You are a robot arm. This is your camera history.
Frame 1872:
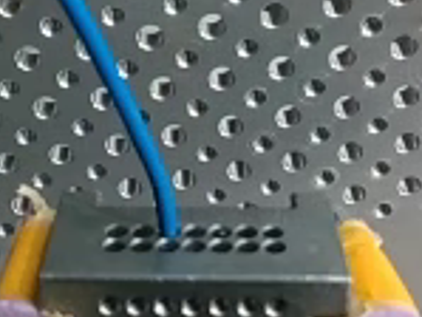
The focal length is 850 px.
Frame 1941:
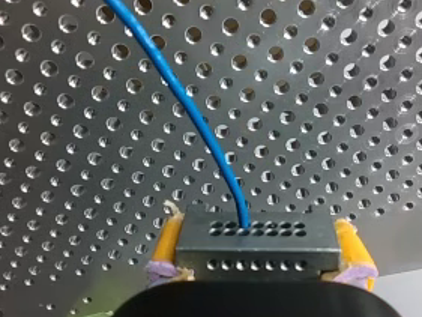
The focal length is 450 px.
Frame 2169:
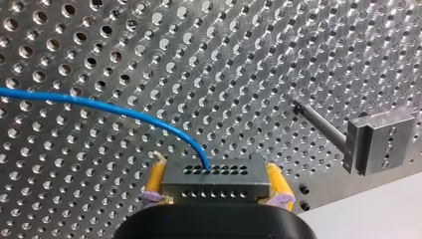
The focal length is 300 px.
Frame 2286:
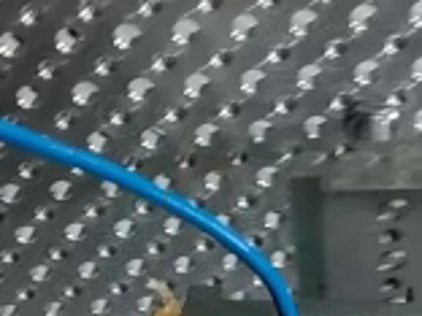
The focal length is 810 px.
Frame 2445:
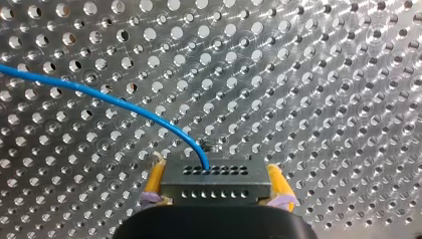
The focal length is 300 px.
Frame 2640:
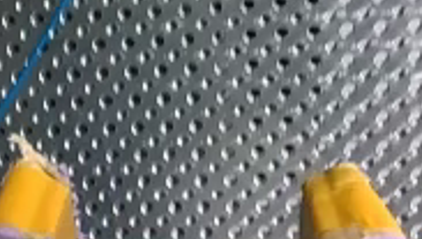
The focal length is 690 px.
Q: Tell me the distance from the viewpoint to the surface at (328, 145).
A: 18.0 in
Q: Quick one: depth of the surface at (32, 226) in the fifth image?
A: 11.4 in
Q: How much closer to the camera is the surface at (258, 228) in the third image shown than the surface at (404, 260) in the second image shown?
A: 10.1 in
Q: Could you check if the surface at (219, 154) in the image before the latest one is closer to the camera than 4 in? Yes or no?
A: No
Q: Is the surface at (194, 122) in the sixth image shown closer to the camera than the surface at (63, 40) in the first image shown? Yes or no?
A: No
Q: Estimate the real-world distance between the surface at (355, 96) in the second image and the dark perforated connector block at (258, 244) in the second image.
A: 7.0 in
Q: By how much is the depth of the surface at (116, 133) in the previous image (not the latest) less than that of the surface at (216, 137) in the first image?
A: 1.6 in
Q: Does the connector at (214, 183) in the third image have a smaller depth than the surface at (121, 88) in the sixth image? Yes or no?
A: Yes
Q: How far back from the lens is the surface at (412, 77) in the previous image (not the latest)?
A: 9.6 in
